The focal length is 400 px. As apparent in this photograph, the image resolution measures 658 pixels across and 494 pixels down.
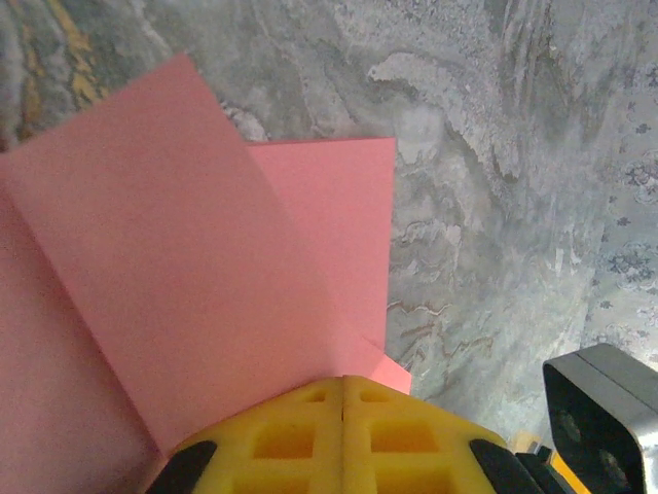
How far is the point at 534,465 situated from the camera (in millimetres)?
163

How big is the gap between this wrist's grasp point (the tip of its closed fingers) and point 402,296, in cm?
3.7

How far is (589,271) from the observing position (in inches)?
17.08

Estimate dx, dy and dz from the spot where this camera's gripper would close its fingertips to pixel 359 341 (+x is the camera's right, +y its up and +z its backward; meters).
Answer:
(0.005, 0.012, -0.009)

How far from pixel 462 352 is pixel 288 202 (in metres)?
0.122

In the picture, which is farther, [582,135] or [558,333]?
[558,333]

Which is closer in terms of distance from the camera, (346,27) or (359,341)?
(346,27)

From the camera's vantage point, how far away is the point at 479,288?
16.8 cm

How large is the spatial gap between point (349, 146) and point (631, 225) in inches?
22.55

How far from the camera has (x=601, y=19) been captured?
0.823ft

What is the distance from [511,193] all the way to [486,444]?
139 mm

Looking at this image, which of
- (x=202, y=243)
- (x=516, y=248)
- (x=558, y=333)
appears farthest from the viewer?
(x=558, y=333)

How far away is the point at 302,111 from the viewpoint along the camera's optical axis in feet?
0.244

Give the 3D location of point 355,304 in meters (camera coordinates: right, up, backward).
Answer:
(0.005, -0.014, -0.098)

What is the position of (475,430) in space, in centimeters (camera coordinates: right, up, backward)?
(2.3, -3.0, -6.6)

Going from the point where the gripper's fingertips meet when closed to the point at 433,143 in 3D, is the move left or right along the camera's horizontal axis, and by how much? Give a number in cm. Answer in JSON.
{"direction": "right", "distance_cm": 2.7}

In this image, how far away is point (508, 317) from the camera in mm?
213

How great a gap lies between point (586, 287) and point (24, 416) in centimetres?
51.0

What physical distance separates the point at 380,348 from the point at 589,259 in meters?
0.397

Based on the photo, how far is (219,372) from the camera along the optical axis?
0.068 meters

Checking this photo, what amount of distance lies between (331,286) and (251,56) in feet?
0.157

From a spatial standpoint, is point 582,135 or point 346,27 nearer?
point 346,27

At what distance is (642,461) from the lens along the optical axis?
0.101 m

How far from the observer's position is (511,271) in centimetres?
20.0

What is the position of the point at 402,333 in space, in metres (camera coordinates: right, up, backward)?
(0.021, -0.026, -0.122)

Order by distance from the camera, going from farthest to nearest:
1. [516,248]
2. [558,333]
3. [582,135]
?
[558,333]
[582,135]
[516,248]

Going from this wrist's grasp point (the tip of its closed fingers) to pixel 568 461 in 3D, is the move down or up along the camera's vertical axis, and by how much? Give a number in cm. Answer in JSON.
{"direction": "down", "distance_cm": 4.0}
